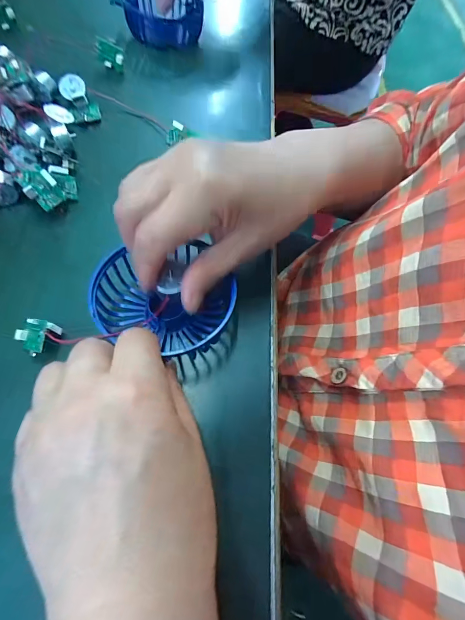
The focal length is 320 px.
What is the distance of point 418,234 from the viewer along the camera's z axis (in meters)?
0.192

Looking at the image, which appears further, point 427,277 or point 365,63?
point 365,63

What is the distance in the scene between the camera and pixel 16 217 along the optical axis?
0.260m

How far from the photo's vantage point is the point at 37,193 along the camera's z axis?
0.794 feet

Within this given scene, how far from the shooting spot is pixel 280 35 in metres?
0.689

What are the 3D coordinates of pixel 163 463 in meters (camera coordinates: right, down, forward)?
(-0.026, 0.058, 0.120)

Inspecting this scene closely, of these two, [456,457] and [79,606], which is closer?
[79,606]

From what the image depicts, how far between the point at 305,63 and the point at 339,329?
0.743 metres

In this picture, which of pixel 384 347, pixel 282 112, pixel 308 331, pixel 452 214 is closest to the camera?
pixel 452 214

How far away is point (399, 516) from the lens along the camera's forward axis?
6.76 inches

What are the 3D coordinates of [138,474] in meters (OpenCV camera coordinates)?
(-0.033, 0.059, 0.113)

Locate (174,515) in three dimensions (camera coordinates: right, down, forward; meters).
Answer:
(-0.021, 0.076, 0.116)

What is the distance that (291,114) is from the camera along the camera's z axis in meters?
0.851

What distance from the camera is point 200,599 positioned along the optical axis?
0.367ft

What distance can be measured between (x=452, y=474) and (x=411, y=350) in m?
0.066

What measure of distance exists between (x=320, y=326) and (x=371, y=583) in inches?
6.51

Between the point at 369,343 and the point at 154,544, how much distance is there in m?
0.179

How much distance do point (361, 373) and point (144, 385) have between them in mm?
152

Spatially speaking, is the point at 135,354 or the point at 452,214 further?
the point at 452,214

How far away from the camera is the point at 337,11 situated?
2.112 feet

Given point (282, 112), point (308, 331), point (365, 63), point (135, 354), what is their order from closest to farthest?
point (135, 354), point (308, 331), point (365, 63), point (282, 112)

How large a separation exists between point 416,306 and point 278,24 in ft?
2.549

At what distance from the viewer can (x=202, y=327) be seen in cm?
22.1
